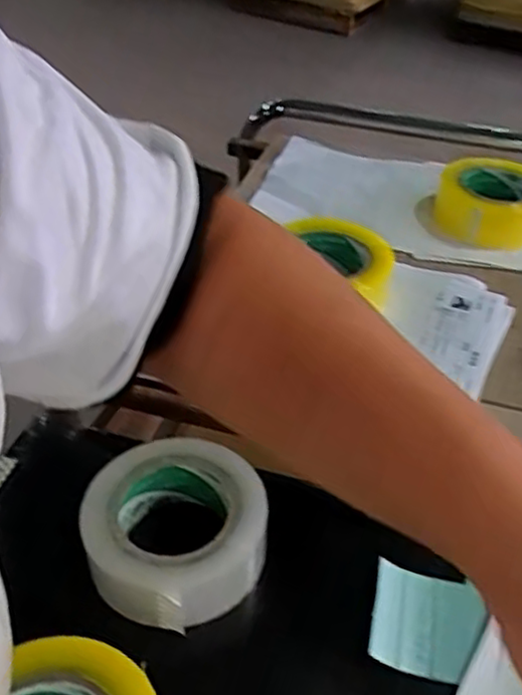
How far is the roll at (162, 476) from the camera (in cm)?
49.9
